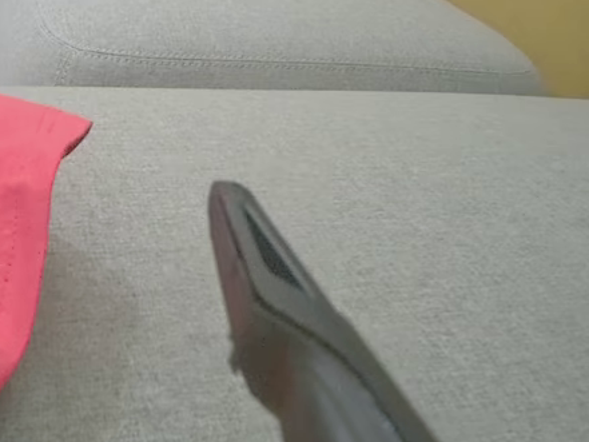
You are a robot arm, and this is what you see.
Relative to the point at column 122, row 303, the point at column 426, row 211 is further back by 0.107 metres.
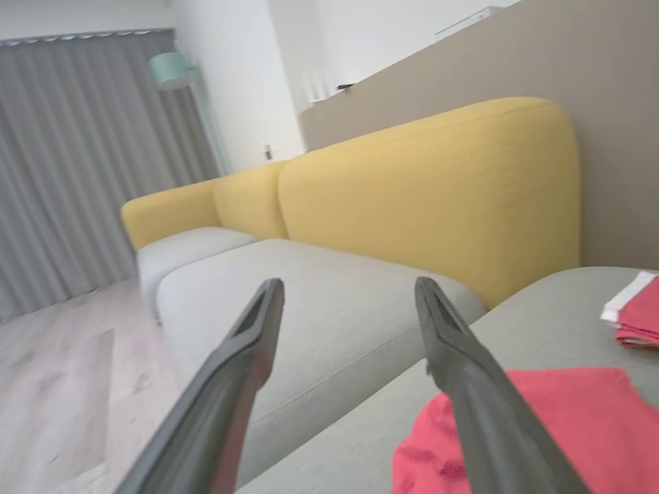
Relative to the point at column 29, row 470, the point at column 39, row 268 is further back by 1.875 metres.
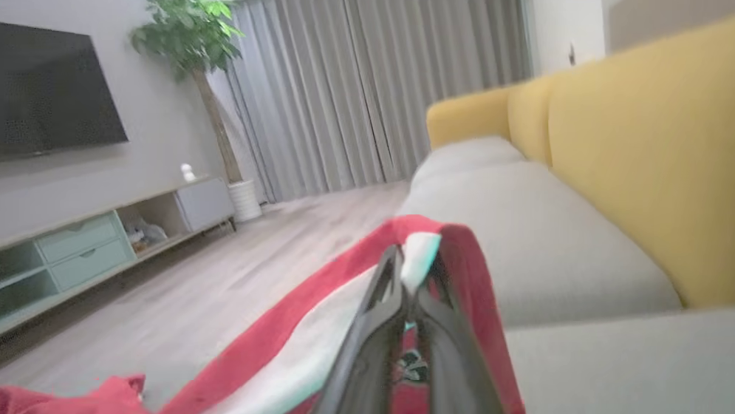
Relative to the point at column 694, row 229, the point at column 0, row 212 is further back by 1.541 metres.
